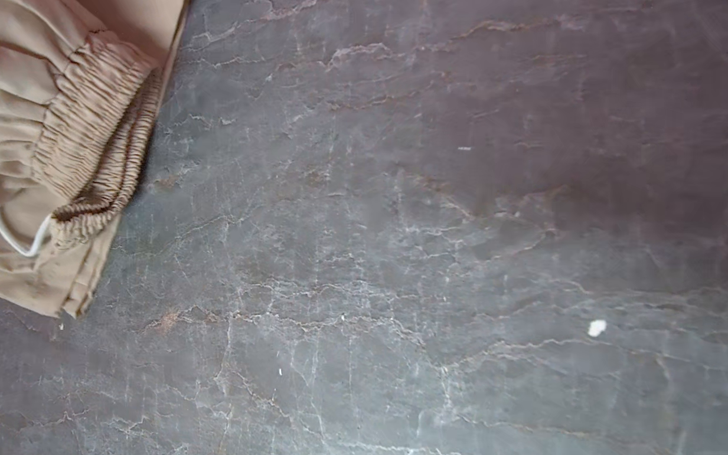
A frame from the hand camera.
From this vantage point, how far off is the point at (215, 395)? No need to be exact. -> 26 cm.
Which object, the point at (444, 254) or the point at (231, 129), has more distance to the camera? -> The point at (231, 129).
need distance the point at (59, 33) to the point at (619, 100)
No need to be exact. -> 33 cm.
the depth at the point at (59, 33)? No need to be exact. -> 27 cm.
